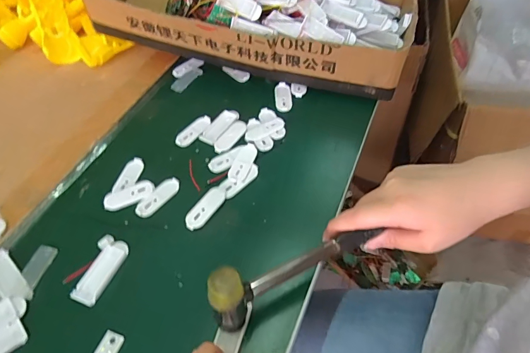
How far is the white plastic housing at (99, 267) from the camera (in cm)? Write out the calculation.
Endpoints: (117, 241), (82, 305)
Physical size ≈ 6.6 cm
Apparent size = √((117 - 82)² + (305 - 241)²) = 73 px
Focal length ≈ 370 px
Depth = focal length · physical size / apparent size = 370 · 6.6 / 73 = 33.5 cm
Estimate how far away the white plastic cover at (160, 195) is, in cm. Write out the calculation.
Endpoints: (137, 216), (177, 179)
Physical size ≈ 5.5 cm
Apparent size = √((177 - 137)² + (216 - 179)²) = 54 px
Depth = focal length · physical size / apparent size = 370 · 5.5 / 54 = 37.7 cm
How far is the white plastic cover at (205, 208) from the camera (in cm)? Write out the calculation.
Endpoints: (222, 187), (186, 228)
Physical size ≈ 5.5 cm
Apparent size = √((222 - 186)² + (228 - 187)²) = 55 px
Depth = focal length · physical size / apparent size = 370 · 5.5 / 55 = 37.0 cm
